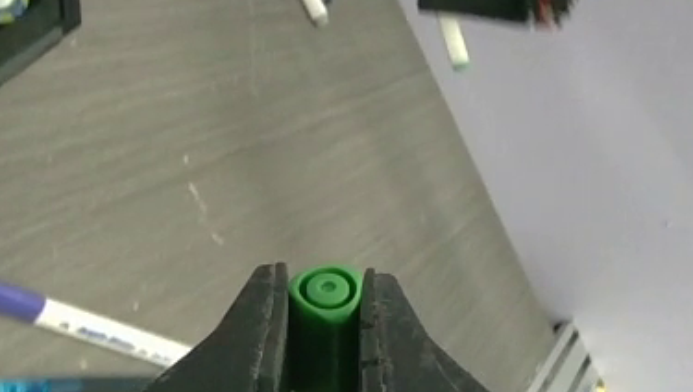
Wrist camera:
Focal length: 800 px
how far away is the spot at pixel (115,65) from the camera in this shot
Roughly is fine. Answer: 45 centimetres
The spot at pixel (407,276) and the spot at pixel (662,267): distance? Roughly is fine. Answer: 29 centimetres
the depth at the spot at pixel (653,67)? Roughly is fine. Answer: 72 centimetres
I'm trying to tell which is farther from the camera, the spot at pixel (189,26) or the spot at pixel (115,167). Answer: the spot at pixel (189,26)
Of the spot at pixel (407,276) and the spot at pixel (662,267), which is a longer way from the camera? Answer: the spot at pixel (662,267)
